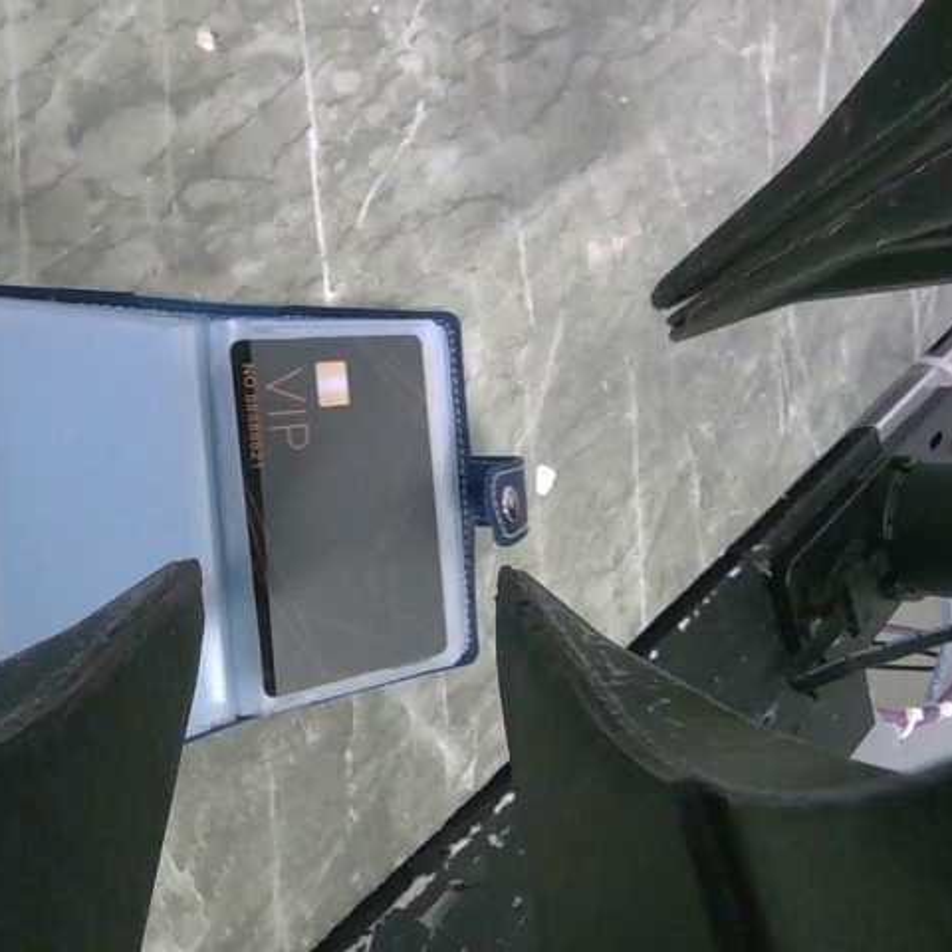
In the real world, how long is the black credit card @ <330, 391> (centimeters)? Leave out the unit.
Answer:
8.5
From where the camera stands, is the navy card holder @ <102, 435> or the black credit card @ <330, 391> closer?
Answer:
navy card holder
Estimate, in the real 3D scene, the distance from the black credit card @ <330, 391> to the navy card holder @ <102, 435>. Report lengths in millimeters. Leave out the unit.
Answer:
59
